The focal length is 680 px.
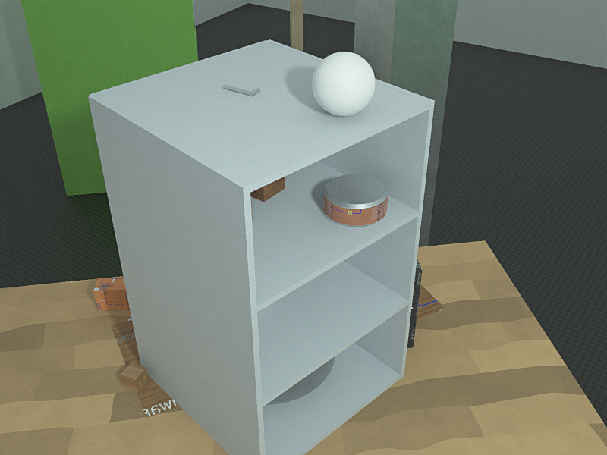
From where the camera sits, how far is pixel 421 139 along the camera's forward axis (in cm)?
86.0

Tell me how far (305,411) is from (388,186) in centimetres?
36.6

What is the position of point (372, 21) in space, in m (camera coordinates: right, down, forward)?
(0.222, -0.659, 2.175)

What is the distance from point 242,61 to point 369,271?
14.37 inches

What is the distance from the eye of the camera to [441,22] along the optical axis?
6.431ft

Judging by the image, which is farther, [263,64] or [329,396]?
[329,396]

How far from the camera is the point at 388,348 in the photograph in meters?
1.088

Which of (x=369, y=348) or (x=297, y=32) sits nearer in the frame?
(x=369, y=348)

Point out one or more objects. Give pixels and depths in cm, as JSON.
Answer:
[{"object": "can", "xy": [355, 200], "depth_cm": 87.2}, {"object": "cube", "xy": [134, 377], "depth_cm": 106.4}, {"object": "hex key", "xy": [241, 90], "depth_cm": 84.9}, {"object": "ball", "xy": [344, 83], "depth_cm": 74.8}]

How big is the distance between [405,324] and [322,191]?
0.807 feet

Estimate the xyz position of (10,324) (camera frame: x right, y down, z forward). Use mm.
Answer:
(-522, 172, 1212)

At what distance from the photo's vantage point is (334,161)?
3.293 ft

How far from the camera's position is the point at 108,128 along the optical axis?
33.10 inches

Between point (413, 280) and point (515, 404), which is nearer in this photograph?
point (413, 280)

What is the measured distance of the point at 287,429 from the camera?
1004mm

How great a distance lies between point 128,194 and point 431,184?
1.544m

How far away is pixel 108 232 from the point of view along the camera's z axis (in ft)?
8.528

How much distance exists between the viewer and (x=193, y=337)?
0.905 meters
